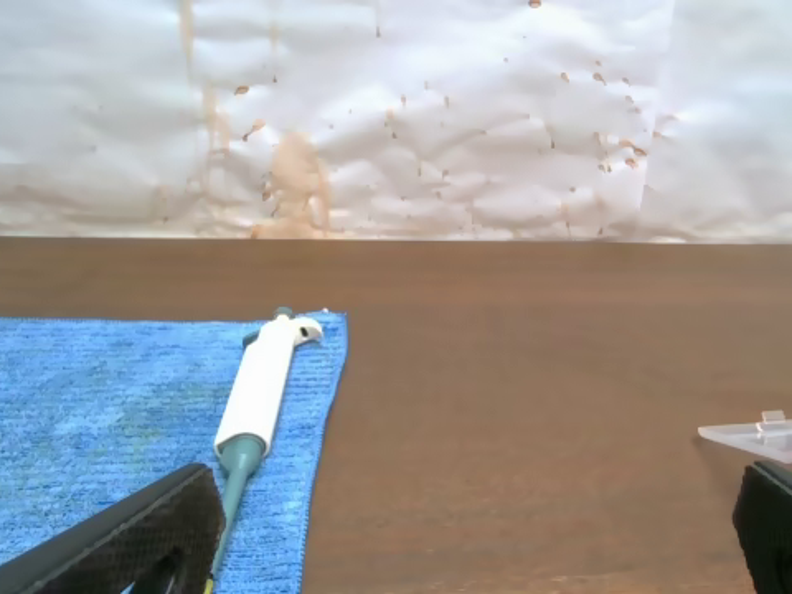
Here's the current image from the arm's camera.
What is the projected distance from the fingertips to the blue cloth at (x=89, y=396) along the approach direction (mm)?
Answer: 203
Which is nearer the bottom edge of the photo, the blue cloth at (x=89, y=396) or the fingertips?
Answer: the fingertips
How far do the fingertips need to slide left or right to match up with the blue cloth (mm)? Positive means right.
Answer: -268
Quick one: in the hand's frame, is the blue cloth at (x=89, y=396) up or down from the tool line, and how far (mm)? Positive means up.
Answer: -145
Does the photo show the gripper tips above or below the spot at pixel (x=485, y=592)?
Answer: above
